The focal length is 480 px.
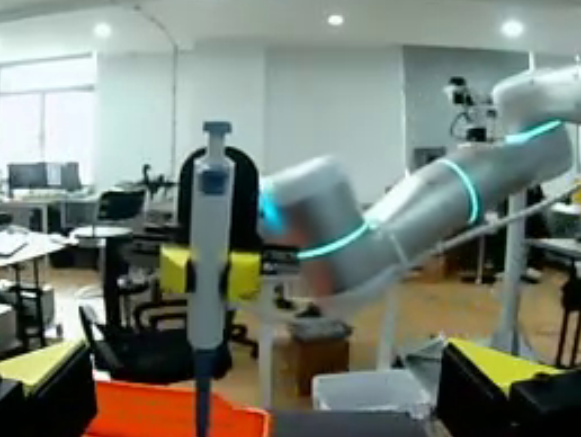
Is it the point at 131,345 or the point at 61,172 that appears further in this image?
the point at 61,172

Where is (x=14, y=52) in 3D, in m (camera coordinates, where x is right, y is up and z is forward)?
(-3.248, 1.898, 4.708)

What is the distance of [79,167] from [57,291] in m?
1.93

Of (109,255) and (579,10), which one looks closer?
(109,255)

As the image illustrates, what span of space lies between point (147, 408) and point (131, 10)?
153.94 inches

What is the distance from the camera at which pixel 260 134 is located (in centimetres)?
512.4

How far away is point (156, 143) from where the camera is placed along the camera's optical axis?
5119 mm

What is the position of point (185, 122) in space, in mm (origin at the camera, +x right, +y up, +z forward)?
(-1152, 1048, 5110)

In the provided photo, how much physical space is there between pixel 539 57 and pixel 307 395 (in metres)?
5.11

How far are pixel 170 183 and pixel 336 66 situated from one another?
2240mm

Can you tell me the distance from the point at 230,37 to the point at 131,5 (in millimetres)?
1381

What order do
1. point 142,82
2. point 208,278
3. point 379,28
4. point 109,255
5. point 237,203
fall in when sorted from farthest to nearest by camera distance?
1. point 142,82
2. point 379,28
3. point 109,255
4. point 237,203
5. point 208,278

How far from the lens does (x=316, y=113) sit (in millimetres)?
5143

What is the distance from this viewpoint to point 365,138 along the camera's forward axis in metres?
5.20

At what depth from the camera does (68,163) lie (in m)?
5.06

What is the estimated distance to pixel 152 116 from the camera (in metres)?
5.10

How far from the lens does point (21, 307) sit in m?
2.41

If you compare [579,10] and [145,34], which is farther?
[145,34]

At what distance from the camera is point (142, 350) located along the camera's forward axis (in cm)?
151.7

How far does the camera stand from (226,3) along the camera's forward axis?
375.4cm

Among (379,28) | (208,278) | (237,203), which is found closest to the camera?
(208,278)

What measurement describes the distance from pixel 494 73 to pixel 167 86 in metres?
3.86

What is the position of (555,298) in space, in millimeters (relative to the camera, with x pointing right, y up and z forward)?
(2362, -759, 3778)
